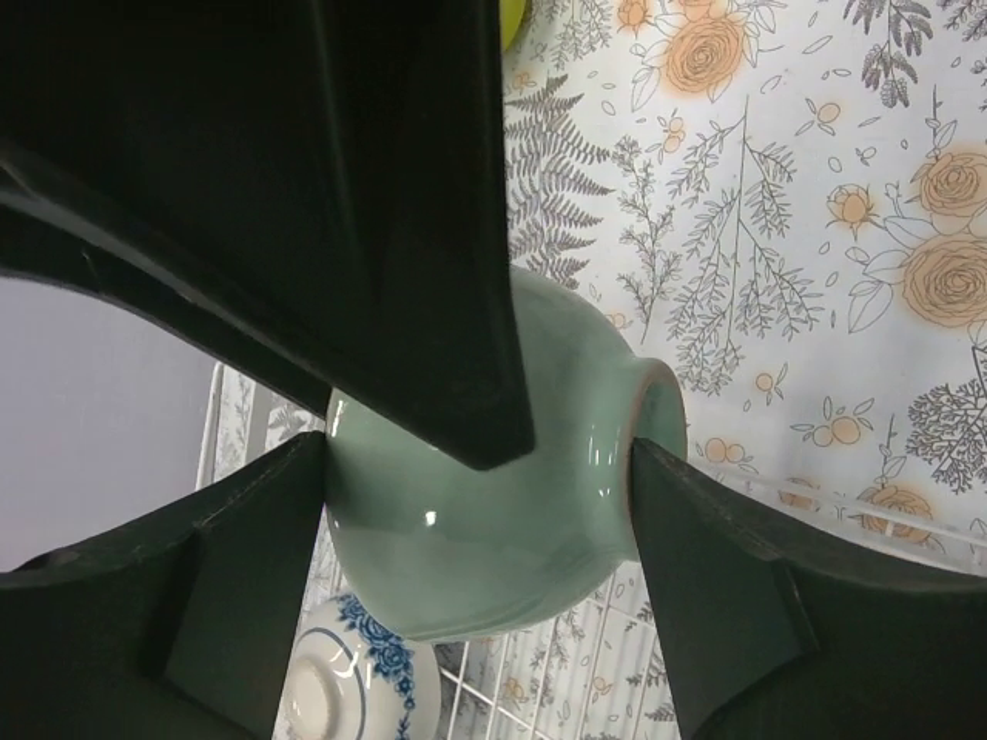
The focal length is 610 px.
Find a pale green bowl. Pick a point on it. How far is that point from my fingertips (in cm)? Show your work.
Where the fingertips would meet: pixel (475, 448), depth ≈ 14.9 cm
Pale green bowl: pixel (478, 555), depth ≈ 13.7 cm
Forward = object depth − fingertip depth = 13.7 − 14.9 = -1.2 cm
Right of the fingertips ≈ 0.1 cm
Down from the fingertips ≈ 2.3 cm
Distance = √(forward² + right² + down²) = √((-1.2)² + 0.1² + 2.3²) = 2.6 cm
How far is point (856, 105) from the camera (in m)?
0.278
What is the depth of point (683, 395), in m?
0.325
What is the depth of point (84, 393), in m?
0.565
